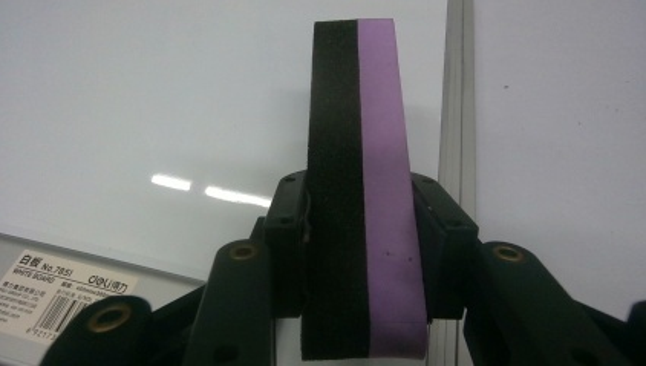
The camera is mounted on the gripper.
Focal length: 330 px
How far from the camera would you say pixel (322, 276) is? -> I'd estimate 81 mm.
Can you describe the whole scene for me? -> A black gripper holds a long block that is black on one side and purple on the other. Behind it is a shiny white board with a metal-coloured frame, and light reflects off its surface. A printed label with a barcode is stuck on the frame at the lower left.
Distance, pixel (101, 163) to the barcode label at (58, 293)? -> That's roughly 71 mm.
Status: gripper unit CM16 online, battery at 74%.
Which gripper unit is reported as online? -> The gripper unit reported as online is CM16.
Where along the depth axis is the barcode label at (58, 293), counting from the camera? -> Roughly 135 mm.
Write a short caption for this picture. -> Gripper holding a two-tone block over a whiteboard
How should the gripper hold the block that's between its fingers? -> Grip it firmly but gently by its long sides, since it looks like soft foam or felt that could be dented.
